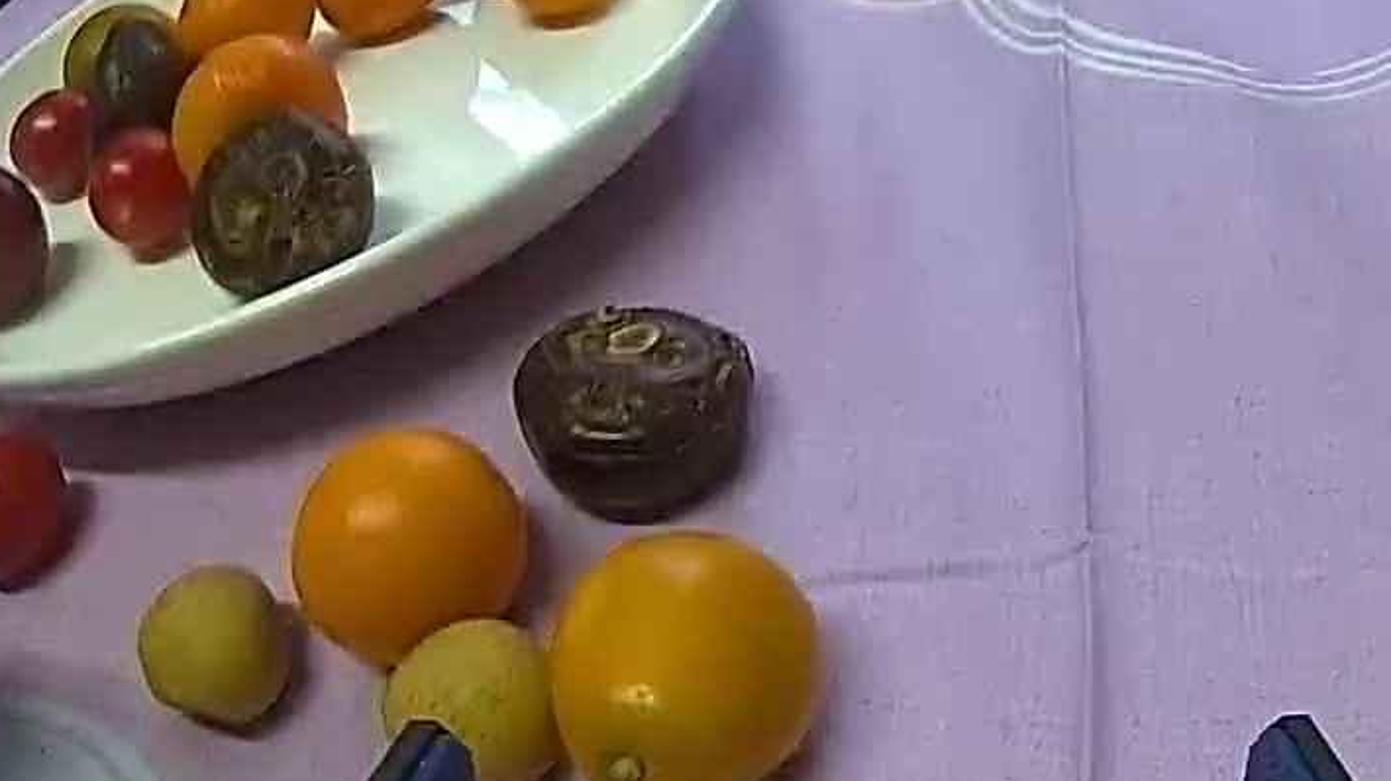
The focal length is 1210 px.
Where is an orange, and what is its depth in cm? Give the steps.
Location: (681, 668)
Opposite edges: (549, 702), (821, 641)
Apparent size = √((821 − 549)² + (702 − 641)²) = 279 px
Real size ≈ 3.7 cm
Distance = focal length × real size ÷ apparent size = 1210 × 3.7 ÷ 279 = 16.0 cm
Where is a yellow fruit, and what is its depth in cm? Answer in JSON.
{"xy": [475, 699], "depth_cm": 16.1}
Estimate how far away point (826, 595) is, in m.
0.191
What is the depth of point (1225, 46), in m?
0.277
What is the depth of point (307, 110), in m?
0.254
